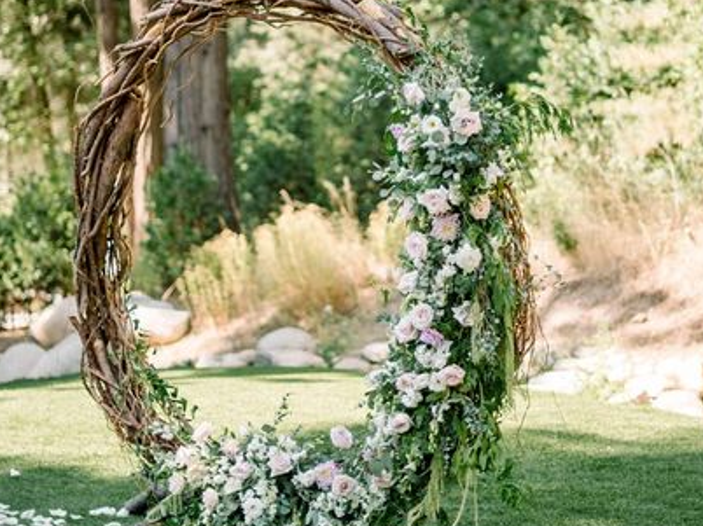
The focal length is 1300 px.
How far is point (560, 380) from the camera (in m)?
7.543
